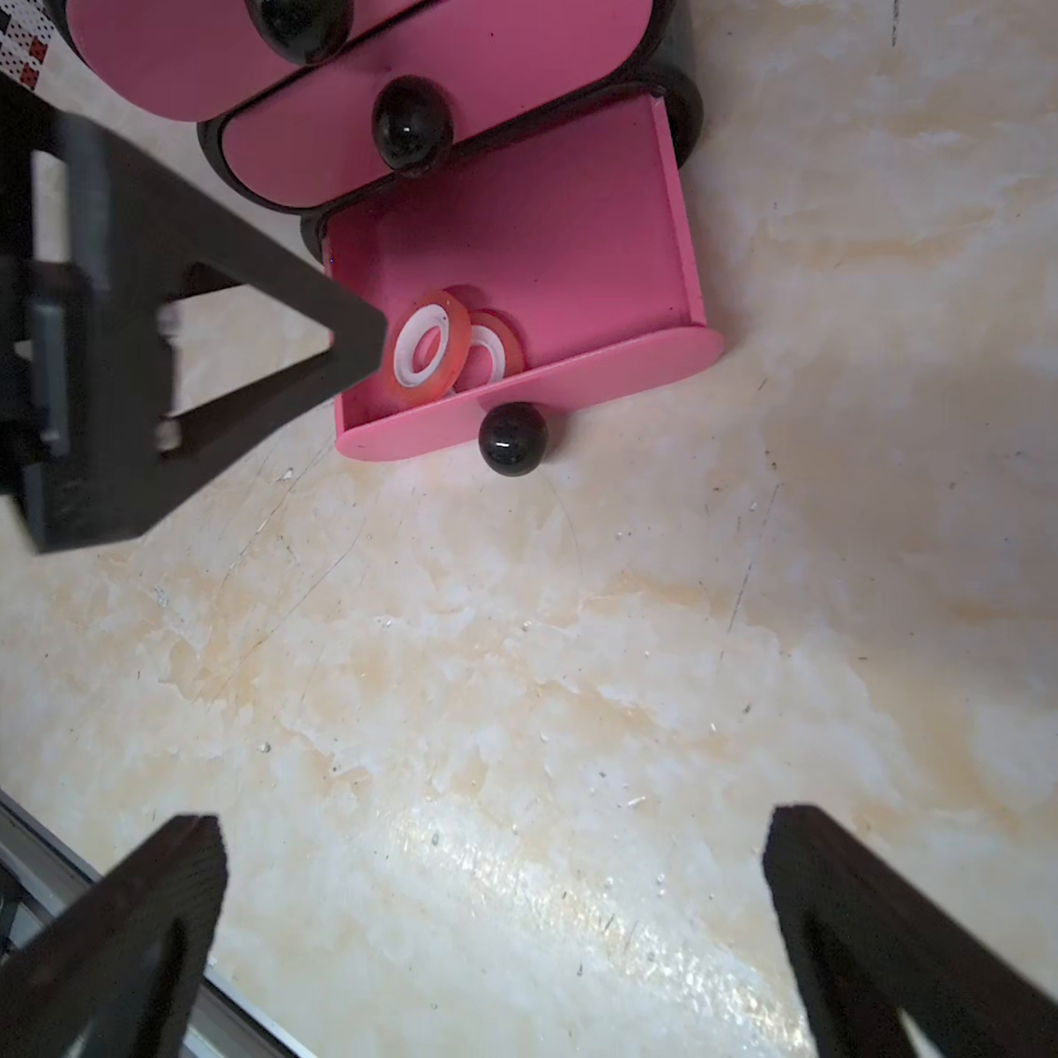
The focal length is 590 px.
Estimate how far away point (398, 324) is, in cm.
30.9
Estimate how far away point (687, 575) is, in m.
0.245
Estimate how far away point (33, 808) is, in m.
0.398
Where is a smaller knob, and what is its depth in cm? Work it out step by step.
Location: (413, 115)
Edges: (373, 126), (453, 126)
Size in the image = 453 - 373 = 80 px
Physical size ≈ 3.0 cm
Depth = focal length · physical size / size in the image = 590 · 3.0 / 80 = 22.1 cm
